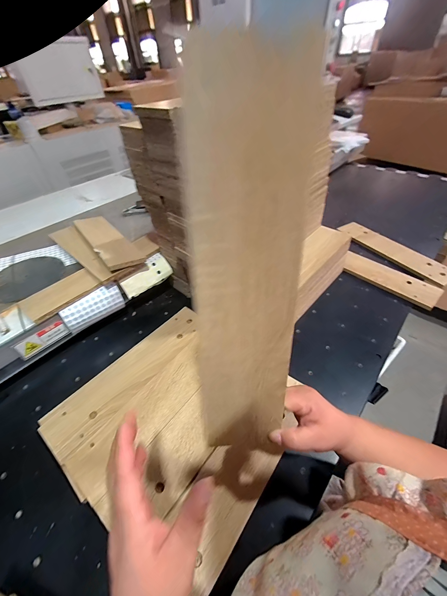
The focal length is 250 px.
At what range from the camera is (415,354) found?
5.138 ft

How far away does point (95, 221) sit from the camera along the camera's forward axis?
774 mm

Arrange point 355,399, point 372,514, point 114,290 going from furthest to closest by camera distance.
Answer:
point 114,290, point 355,399, point 372,514

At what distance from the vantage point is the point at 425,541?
184 mm

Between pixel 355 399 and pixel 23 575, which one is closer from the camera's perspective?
pixel 23 575

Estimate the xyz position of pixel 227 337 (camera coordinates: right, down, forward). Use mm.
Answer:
(4, 38, 239)

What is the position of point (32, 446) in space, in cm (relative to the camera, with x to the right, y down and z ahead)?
(-34.6, 27.0, 45.2)

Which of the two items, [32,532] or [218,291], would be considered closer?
[218,291]

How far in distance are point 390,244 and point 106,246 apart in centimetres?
85.8

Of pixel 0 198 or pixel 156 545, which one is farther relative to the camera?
pixel 0 198

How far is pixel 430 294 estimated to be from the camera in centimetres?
64.5

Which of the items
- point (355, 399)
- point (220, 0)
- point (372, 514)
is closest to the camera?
point (372, 514)

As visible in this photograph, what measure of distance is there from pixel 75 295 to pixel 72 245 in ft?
0.677

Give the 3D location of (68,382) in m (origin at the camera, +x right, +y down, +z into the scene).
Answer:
(-0.340, 0.185, 0.547)

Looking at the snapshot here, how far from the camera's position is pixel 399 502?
220mm

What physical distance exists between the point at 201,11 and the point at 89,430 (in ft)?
4.316

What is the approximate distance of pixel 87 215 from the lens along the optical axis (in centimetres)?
94.6

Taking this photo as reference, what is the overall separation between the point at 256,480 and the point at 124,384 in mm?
298

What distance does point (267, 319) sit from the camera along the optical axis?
0.232m

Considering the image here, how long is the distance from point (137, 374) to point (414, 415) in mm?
1570

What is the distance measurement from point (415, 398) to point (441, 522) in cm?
159.9

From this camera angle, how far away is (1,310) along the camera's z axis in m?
0.557

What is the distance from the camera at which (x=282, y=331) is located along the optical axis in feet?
0.783
